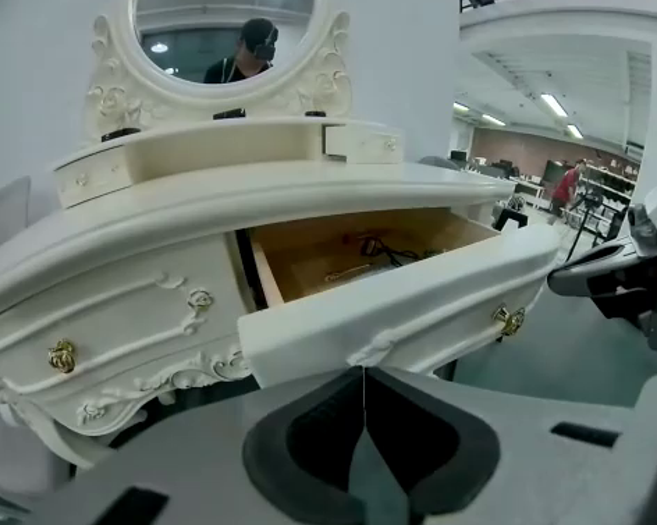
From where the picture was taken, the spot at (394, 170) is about 29 centimeters away.
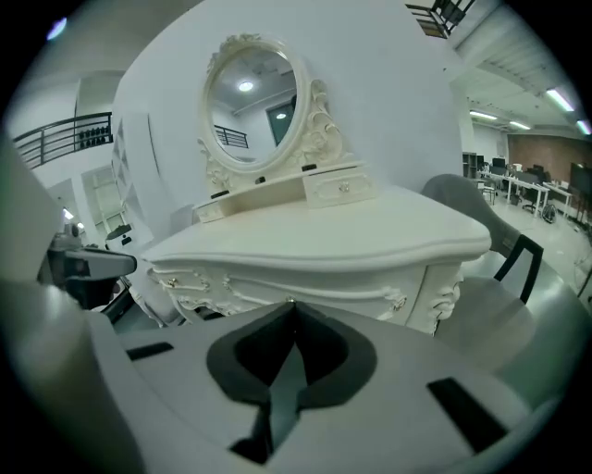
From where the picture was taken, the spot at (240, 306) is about 30 centimeters away.
